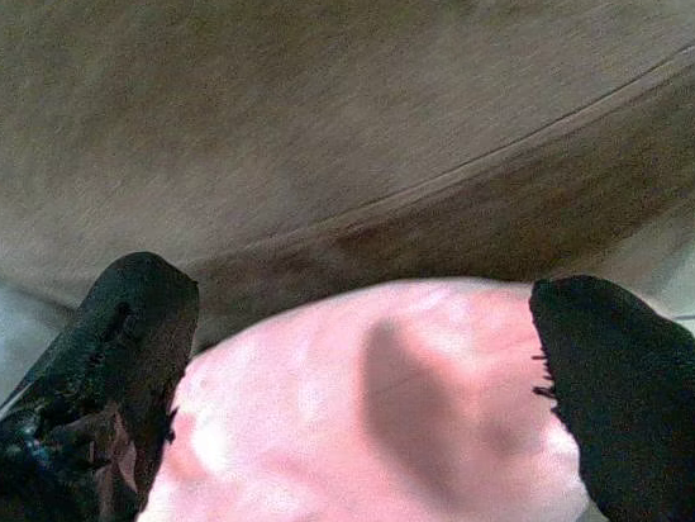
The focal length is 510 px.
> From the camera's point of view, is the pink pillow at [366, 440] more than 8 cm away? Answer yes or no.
Yes.
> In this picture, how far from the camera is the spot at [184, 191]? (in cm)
Approx. 20.3 cm.
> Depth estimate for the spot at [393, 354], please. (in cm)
Approx. 18.3 cm.
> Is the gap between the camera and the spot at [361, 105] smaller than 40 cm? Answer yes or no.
Yes.
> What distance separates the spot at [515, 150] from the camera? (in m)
Approx. 0.180 m.
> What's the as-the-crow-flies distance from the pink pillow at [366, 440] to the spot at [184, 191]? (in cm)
Approx. 11.7 cm.
